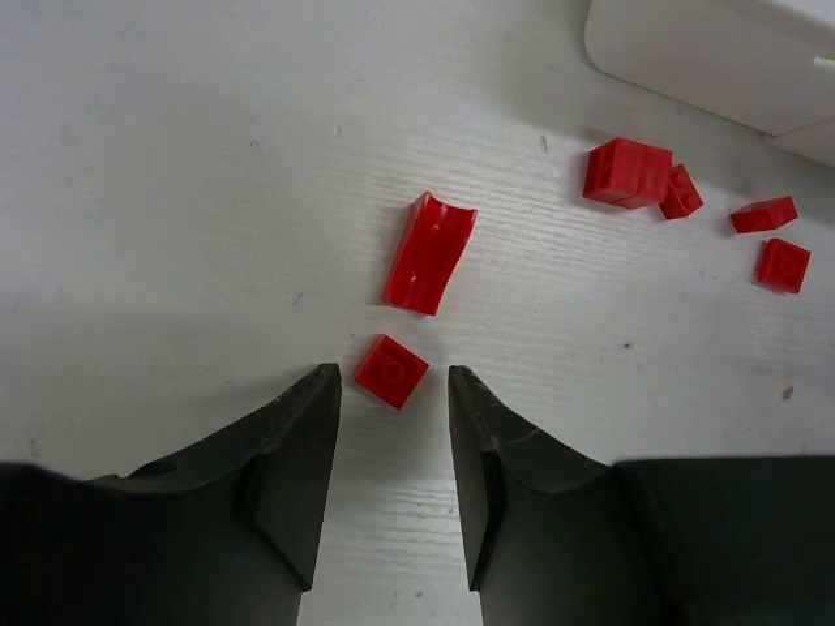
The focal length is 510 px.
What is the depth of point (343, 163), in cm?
15.0
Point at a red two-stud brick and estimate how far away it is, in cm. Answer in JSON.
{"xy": [770, 214], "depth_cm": 16.5}
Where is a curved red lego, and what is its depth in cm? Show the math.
Pixel: (439, 228)
Opposite edges: (408, 309), (447, 205)
Apparent span = sqrt((447 - 408)^2 + (309 - 205)^2) = 111 px
Actual span ≈ 3.2 cm
Depth = focal length * actual span / apparent span = 510 * 3.2 / 111 = 14.7 cm
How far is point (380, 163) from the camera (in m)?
0.153
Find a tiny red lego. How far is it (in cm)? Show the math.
Pixel: (389, 371)
Opposite edges: (365, 355), (414, 387)
Apparent span = sqrt((414 - 365)^2 + (387 - 355)^2) = 59 px
Actual span ≈ 1.7 cm
Depth = focal length * actual span / apparent span = 510 * 1.7 / 59 = 14.7 cm
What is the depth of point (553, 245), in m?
0.166
